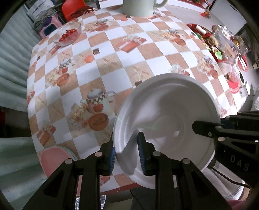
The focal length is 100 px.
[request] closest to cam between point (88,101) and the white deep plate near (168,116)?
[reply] The white deep plate near (168,116) is in front.
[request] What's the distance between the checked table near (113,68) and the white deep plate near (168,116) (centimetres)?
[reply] It's about 19.0 cm.
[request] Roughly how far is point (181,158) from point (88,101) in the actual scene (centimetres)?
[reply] approx 23.2 cm
